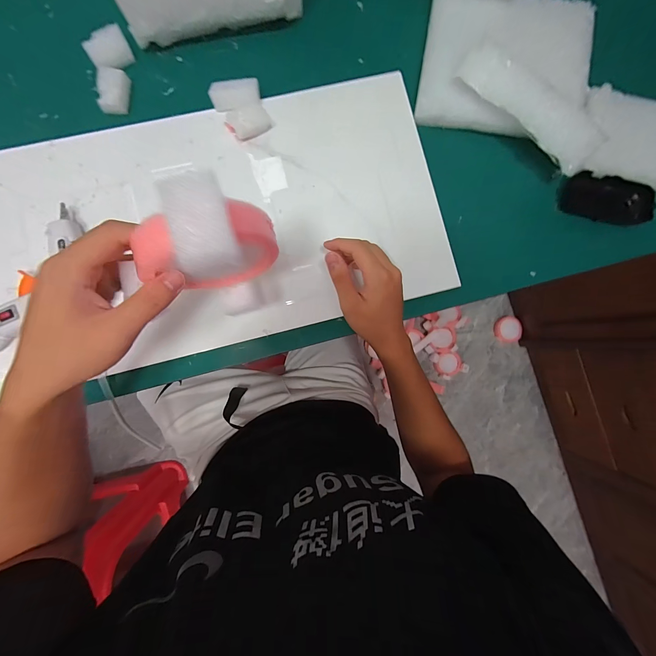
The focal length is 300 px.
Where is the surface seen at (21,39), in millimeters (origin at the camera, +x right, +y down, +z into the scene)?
(-394, -371, 382)

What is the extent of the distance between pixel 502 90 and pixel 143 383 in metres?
0.569

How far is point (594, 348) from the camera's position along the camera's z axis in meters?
0.939

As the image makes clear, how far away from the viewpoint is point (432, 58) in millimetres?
378

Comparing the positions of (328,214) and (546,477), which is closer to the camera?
(328,214)

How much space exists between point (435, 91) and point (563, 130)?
0.543ft

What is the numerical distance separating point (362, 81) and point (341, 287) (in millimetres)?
290

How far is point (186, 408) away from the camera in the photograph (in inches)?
20.52

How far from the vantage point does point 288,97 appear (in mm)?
387

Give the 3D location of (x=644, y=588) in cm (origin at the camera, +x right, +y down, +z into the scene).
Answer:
(95.8, 78.9, 90.0)

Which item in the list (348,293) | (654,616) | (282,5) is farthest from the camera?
(654,616)

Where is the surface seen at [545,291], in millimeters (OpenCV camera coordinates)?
(798, -132, 1089)

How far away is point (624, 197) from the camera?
0.409 meters

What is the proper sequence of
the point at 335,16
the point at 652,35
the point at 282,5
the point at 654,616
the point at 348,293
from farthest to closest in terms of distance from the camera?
the point at 654,616 → the point at 652,35 → the point at 335,16 → the point at 282,5 → the point at 348,293

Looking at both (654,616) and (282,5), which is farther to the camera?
(654,616)

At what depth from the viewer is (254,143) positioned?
1.250ft

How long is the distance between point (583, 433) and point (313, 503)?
1171mm

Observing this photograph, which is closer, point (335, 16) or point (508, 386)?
point (335, 16)

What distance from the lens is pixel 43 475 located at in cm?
24.8

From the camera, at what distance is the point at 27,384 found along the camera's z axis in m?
0.196

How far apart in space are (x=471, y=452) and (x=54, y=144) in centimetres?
139.3

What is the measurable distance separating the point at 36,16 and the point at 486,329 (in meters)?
1.380

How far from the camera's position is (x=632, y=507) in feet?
2.901
